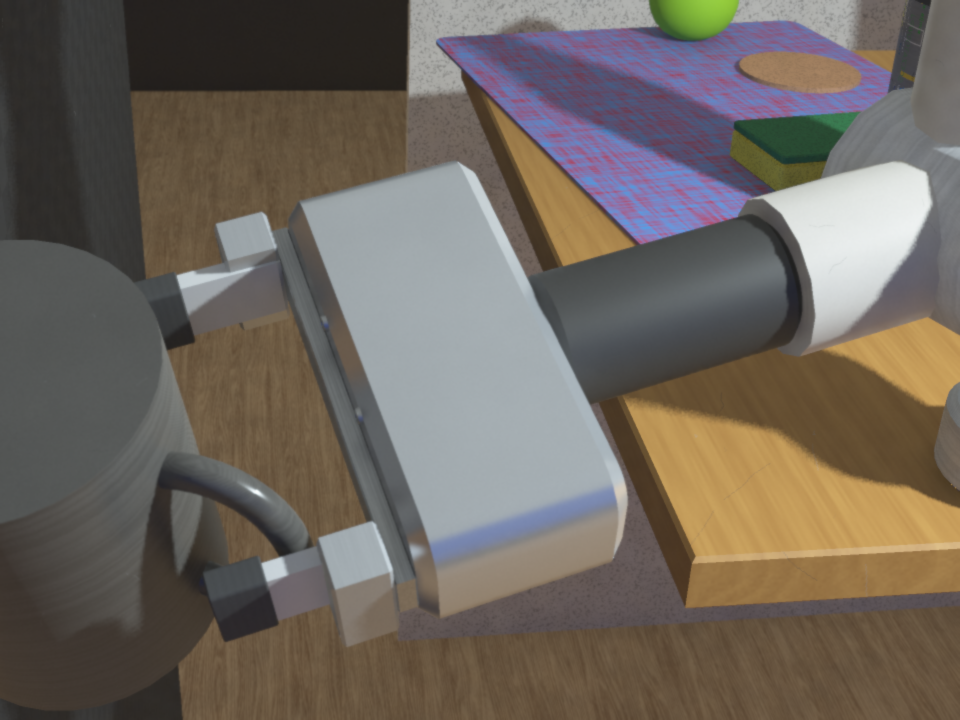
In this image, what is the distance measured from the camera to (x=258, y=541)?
209.4 cm

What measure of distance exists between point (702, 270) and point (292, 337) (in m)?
2.312

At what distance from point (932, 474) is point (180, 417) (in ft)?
1.275

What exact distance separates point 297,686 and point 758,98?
3.576 ft

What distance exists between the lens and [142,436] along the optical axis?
1.080ft

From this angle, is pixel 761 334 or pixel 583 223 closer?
pixel 761 334

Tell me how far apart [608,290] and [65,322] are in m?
0.150

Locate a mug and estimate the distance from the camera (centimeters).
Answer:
(102, 488), 32.3 centimeters

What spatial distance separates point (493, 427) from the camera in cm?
36.2

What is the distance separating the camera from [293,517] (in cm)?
35.4

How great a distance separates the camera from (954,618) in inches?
79.04

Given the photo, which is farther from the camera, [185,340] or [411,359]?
[185,340]

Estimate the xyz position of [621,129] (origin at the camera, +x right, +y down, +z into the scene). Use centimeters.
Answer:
(10.4, -16.9, 99.8)

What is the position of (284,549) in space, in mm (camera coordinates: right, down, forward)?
(-51, 50, 357)

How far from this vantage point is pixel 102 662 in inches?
14.84

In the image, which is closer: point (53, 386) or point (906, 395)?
point (53, 386)

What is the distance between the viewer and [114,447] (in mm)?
323

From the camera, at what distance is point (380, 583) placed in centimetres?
34.6
